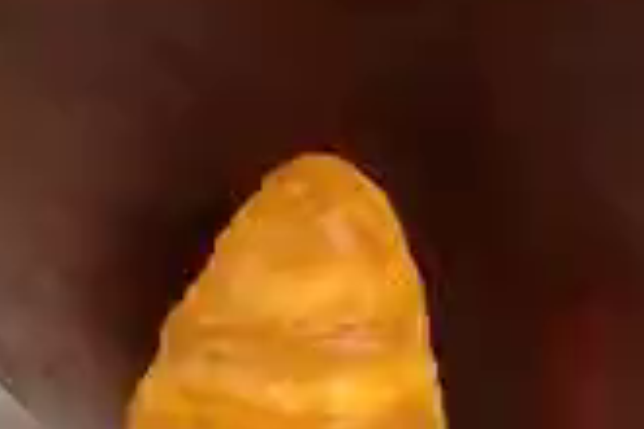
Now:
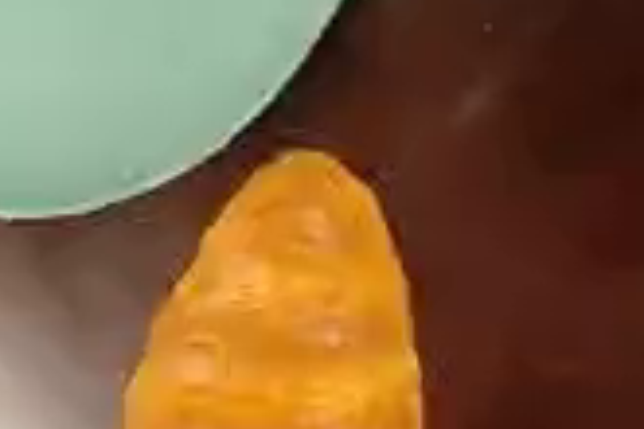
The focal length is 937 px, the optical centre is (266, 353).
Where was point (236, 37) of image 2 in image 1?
out of view
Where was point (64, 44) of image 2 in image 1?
out of view
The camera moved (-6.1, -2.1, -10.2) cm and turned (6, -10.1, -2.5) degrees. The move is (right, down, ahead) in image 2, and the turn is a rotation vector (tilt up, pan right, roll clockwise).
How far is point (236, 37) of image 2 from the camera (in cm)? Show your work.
Match in image 1: out of view, so can't triangulate
Estimated depth ≈ 27.9 cm
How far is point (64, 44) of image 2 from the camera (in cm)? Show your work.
Match in image 1: out of view, so can't triangulate
Estimated depth ≈ 29.9 cm
